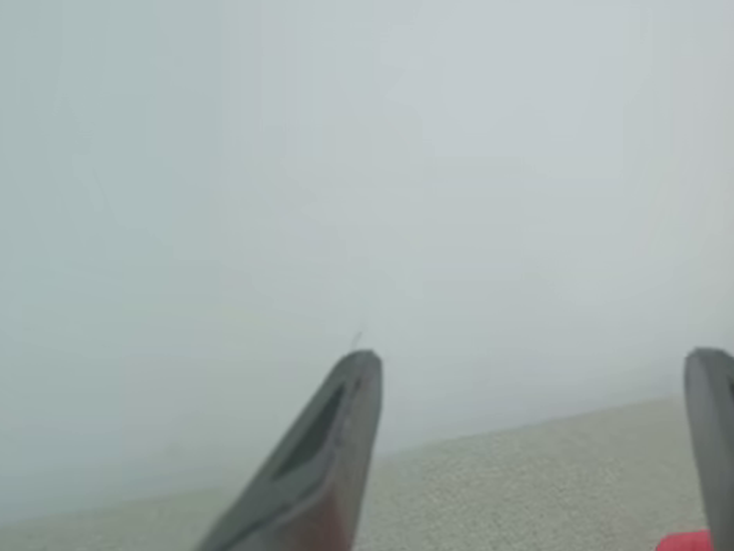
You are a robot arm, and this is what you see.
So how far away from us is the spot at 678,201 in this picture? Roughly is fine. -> Around 22 inches
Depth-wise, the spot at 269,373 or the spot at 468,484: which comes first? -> The spot at 468,484
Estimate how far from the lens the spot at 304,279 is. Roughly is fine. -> Around 20 inches
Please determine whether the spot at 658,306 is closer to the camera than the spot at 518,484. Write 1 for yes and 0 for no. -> 0
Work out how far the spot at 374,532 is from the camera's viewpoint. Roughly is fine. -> Around 13 inches
